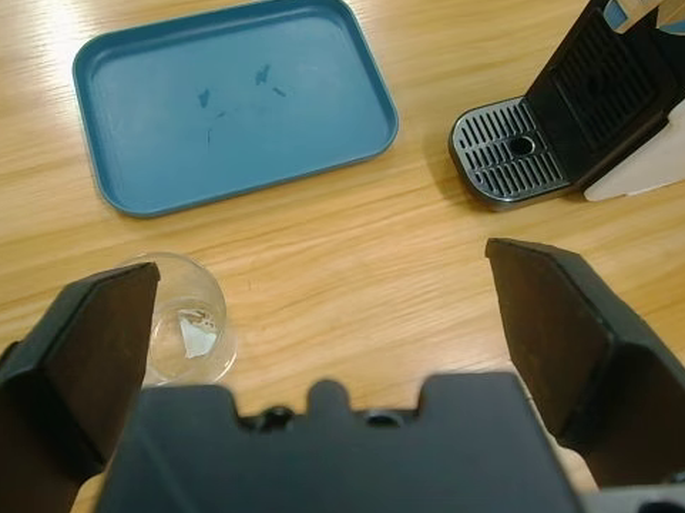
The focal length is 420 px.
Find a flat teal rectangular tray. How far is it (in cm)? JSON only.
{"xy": [231, 93], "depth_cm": 35.0}
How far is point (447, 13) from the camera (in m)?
0.390
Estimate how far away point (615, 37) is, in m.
0.249
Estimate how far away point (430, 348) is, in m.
0.303
